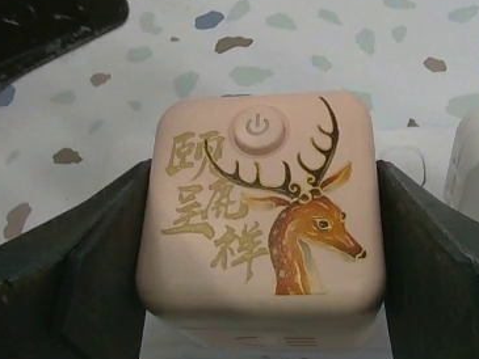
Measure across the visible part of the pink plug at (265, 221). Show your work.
True size ≈ 5.7 cm
Opposite edges: (145, 221), (379, 221)
Size in the image = 379 - 145 = 234 px
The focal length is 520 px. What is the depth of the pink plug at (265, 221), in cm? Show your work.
Distance from the camera = focal length · true size / size in the image = 520 · 5.7 / 234 = 12.7 cm
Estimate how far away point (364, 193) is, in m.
0.127
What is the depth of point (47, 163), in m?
0.242
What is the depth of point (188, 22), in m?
0.273
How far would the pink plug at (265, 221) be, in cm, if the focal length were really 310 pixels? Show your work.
Distance from the camera = focal length · true size / size in the image = 310 · 5.7 / 234 = 7.6 cm
